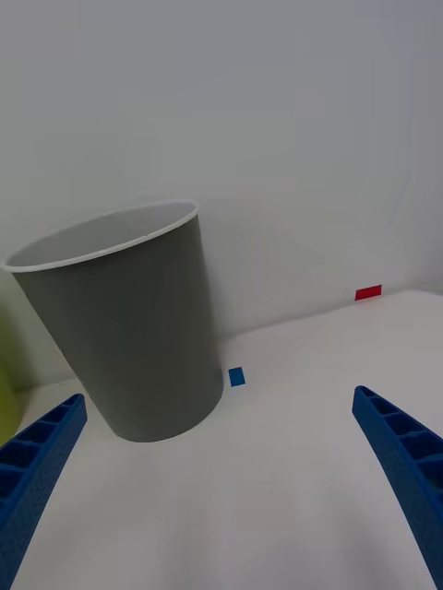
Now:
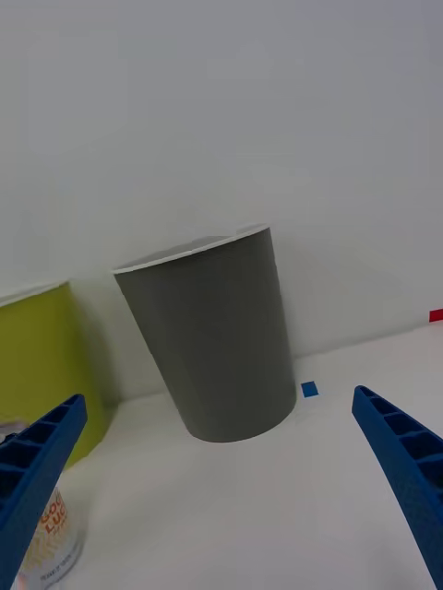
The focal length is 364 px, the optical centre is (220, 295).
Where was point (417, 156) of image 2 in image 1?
[358, 130]
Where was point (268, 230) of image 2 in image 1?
[196, 217]
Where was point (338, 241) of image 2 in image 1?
[271, 219]
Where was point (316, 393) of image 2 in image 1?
[243, 381]
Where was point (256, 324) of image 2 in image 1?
[179, 326]
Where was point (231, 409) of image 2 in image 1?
[153, 412]
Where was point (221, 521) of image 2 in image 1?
[141, 541]
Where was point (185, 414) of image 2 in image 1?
[104, 414]
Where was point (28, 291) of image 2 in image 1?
out of view
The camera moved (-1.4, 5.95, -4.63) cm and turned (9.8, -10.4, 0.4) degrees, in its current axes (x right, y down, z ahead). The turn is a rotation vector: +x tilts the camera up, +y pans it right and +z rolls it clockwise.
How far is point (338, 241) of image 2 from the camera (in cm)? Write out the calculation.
In image 1: (271, 219)
Lens distortion: small
Corrected for the turn = (271, 219) rotated by (-9.8, 10.4, -0.4) degrees = (339, 280)
Shift in y = 280 - 241 = 39 px
Pixels from centre = 280 - 295 = -15 px
Depth = (focal length * move down - pixels from centre * move ahead) / shift = (364 * 5.95 - (-15) * (-4.63)) / 39 = (2165.8 - 69.45) / 39 = 2096.35 / 39 = 53.8 cm
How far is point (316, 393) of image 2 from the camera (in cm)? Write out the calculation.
In image 1: (243, 381)
Lens distortion: small
Corrected for the turn = (243, 381) rotated by (-9.8, 10.4, -0.4) degrees = (315, 454)
Shift in y = 454 - 393 = 61 px
Pixels from centre = 454 - 295 = 159 px
Depth = (focal length * move down - pixels from centre * move ahead) / shift = (364 * 5.95 - 159 * (-4.63)) / 61 = (2165.8 - (-736.17)) / 61 = 2901.97 / 61 = 47.6 cm
